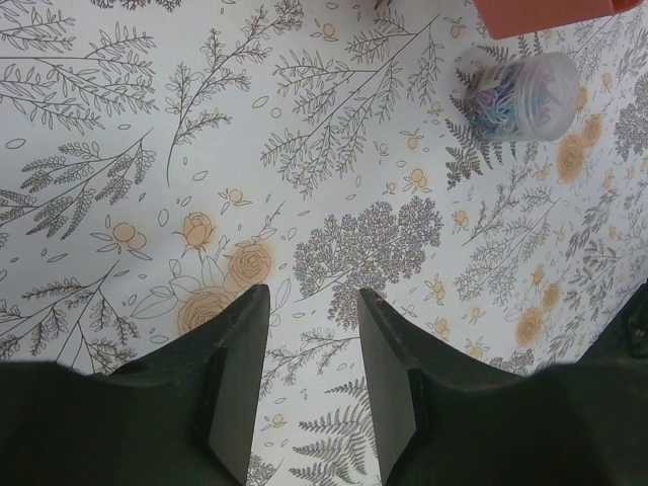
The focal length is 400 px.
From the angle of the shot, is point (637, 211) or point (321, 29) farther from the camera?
point (637, 211)

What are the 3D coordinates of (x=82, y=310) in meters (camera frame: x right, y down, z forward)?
(-0.123, 0.034, 0.208)

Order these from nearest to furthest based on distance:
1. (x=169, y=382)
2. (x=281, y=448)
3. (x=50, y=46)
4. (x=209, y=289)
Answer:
(x=169, y=382) → (x=50, y=46) → (x=209, y=289) → (x=281, y=448)

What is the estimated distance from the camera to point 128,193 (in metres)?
0.208

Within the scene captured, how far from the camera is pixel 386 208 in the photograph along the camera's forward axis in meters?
0.289

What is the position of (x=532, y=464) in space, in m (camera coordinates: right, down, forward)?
(0.020, 0.020, 0.036)

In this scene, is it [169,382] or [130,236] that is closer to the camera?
[169,382]

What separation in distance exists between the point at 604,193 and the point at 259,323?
1.484ft

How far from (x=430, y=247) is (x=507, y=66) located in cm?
14.2

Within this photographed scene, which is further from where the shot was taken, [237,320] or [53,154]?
[53,154]

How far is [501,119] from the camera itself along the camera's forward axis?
0.950ft

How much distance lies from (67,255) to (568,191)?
0.428 metres

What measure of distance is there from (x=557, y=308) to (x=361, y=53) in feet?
1.121

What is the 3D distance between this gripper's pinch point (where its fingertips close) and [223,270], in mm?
106

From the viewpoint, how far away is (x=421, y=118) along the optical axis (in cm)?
28.9

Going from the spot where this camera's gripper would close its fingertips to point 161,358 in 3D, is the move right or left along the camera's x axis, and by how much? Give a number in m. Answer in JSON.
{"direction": "left", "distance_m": 0.030}

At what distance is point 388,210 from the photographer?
0.290m

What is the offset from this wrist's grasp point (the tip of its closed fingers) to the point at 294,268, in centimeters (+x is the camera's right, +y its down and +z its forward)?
(-1.3, -0.3, 11.3)

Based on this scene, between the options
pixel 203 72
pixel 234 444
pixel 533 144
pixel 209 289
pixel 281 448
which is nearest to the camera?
pixel 234 444

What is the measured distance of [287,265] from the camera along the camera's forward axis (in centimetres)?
26.0

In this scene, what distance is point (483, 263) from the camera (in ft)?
1.153

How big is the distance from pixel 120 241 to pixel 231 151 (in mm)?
78

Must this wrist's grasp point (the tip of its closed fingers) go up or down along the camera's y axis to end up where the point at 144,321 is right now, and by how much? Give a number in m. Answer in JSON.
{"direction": "down", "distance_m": 0.024}

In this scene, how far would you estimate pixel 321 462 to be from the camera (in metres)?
0.305

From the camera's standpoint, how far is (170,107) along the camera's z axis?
21.0 centimetres

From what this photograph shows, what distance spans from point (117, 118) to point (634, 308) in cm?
60.8

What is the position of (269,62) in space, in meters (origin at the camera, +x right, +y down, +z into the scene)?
(-0.027, -0.107, 0.230)
